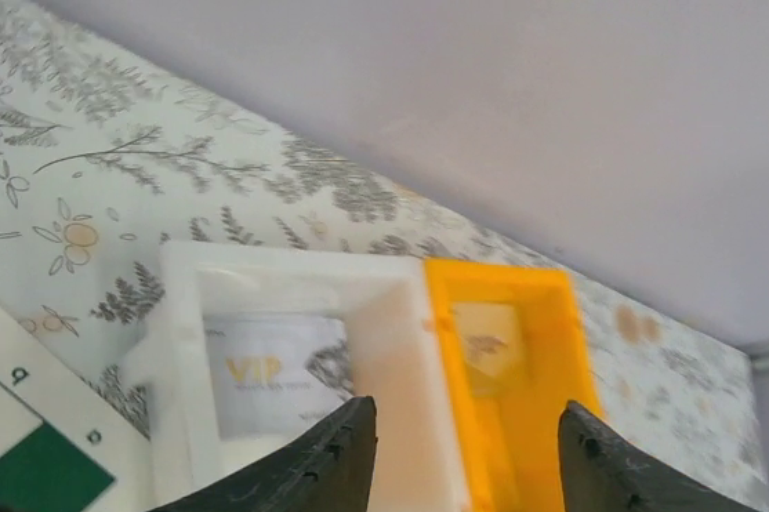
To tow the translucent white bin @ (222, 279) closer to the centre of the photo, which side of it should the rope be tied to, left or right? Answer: right
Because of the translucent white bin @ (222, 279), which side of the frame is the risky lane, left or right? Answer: left
